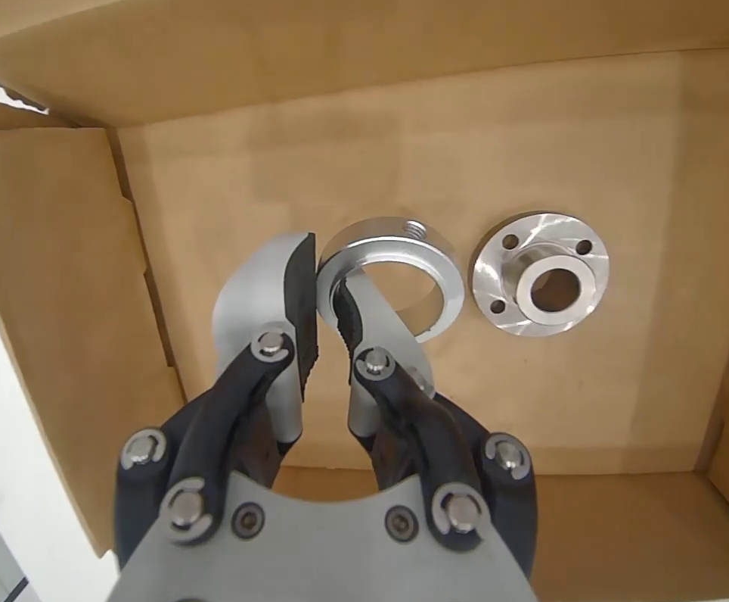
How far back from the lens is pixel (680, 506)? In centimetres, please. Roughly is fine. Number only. 19
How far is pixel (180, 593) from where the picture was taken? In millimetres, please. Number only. 50
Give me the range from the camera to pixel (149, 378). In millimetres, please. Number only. 184
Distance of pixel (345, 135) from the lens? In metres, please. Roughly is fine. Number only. 0.15
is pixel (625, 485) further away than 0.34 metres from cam no
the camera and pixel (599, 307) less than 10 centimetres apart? no
